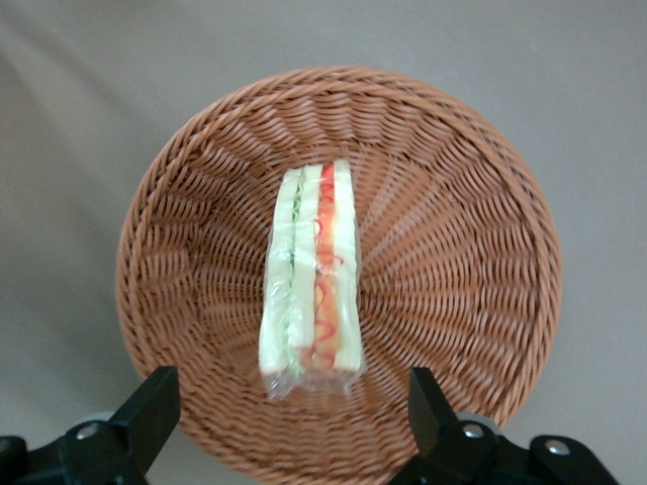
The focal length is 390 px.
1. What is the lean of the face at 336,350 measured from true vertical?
Roughly 60°
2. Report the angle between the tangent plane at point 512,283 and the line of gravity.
Roughly 32°
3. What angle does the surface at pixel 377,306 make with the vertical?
Roughly 85°
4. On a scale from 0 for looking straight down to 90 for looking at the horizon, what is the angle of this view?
Roughly 11°
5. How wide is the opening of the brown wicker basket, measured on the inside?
Roughly 0.270 m
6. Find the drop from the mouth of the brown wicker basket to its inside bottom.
Roughly 0.044 m
